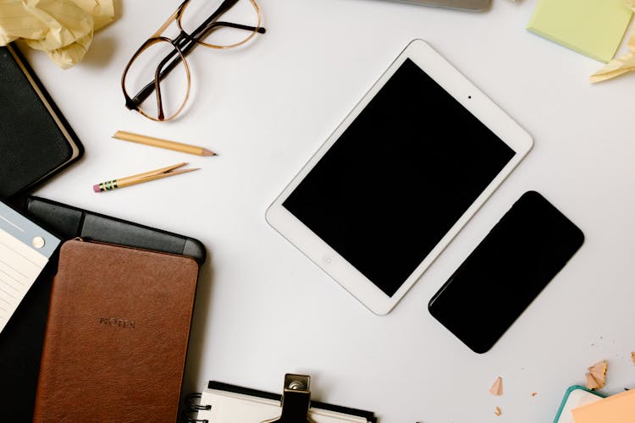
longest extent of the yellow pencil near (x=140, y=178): 93 mm
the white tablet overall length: 201 mm
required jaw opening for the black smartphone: 66 mm
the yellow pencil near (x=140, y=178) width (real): 8 mm
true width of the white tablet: 133 mm
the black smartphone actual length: 139 mm
